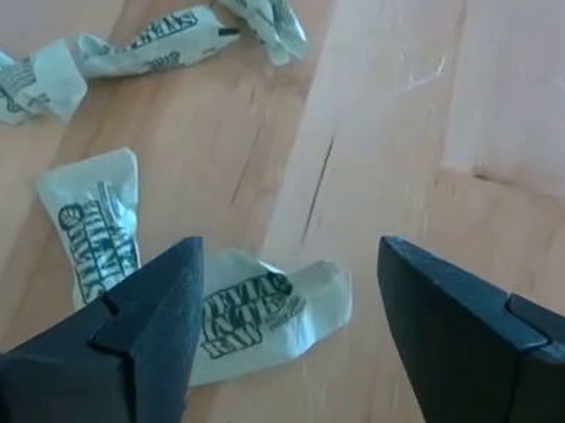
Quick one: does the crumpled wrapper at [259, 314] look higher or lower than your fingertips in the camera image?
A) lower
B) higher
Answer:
A
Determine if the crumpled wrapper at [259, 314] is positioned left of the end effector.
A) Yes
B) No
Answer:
A
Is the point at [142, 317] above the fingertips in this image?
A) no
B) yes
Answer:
A
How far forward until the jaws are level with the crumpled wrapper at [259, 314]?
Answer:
0.8 cm
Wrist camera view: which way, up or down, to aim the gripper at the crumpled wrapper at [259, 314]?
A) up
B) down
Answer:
B
